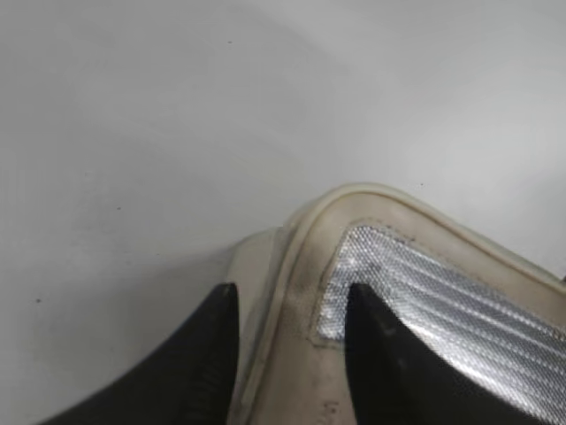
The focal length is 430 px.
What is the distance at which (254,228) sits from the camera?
28.7cm

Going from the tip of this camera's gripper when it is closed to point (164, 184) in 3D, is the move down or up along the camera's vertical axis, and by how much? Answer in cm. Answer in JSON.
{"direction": "up", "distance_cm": 4.0}

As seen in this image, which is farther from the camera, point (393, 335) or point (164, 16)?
point (164, 16)

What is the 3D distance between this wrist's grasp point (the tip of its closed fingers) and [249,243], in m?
0.165

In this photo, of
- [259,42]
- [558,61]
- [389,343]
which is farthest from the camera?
[558,61]

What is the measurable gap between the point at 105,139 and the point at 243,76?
0.323ft

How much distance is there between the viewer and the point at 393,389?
0.250 ft

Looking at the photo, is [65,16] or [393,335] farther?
[65,16]

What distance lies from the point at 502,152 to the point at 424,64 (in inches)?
3.60

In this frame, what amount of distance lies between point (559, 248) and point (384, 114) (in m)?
0.174

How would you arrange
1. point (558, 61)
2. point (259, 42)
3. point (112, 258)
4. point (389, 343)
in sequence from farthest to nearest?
point (558, 61) → point (259, 42) → point (112, 258) → point (389, 343)

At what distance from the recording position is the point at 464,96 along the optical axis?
33.7 centimetres

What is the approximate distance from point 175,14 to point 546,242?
320mm

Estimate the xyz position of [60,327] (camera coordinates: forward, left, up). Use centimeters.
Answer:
(25.4, 12.9, -7.5)

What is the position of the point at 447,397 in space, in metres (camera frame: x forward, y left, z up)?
(0.069, -0.026, -0.031)

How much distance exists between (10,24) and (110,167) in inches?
4.10

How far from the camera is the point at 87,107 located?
0.889 ft

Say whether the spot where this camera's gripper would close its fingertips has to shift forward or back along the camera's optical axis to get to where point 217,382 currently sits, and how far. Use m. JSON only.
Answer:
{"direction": "back", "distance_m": 0.030}

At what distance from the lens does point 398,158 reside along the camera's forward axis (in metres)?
0.318

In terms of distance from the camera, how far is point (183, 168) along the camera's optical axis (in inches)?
11.04

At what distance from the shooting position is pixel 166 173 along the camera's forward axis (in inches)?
10.93

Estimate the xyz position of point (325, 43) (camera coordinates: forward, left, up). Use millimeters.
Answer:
(314, -30, 111)

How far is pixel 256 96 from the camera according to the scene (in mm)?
297

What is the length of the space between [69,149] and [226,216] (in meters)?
0.103

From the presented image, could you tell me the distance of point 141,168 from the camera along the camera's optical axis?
0.274 metres

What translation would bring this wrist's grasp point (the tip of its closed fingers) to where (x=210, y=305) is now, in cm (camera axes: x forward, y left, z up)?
(-1.9, 1.9, 0.7)

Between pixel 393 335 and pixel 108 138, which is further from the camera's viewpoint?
pixel 108 138
